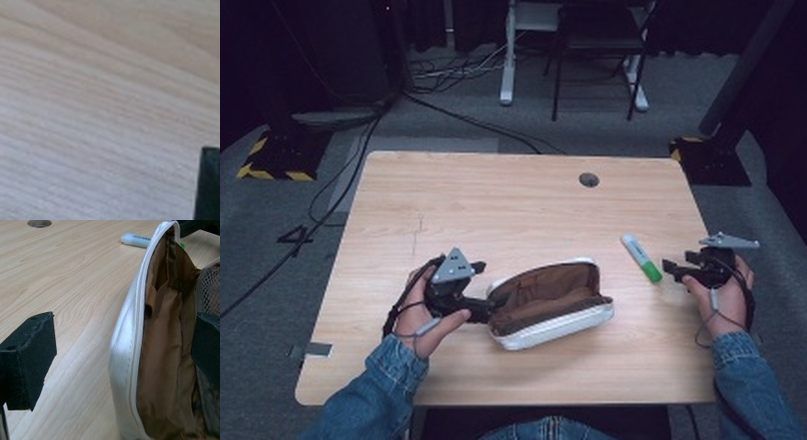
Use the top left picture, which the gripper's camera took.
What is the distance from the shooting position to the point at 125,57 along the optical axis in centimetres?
16.9

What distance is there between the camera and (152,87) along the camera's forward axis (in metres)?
0.163

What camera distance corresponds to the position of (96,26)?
0.177 m

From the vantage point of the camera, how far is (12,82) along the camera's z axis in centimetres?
15.8

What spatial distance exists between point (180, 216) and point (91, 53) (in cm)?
6.3

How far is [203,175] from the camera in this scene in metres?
0.097

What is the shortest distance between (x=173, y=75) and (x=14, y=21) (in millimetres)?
58

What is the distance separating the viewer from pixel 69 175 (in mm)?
140

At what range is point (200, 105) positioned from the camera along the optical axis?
0.527ft

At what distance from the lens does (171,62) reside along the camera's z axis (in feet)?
0.557

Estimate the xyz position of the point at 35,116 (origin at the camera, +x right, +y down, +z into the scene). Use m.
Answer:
(-0.023, 0.002, 0.151)

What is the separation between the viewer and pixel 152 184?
0.465 ft

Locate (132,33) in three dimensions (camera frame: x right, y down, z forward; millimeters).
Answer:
(7, -26, 176)

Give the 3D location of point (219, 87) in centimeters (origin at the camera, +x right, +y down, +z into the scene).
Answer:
(3.3, -0.7, 16.5)
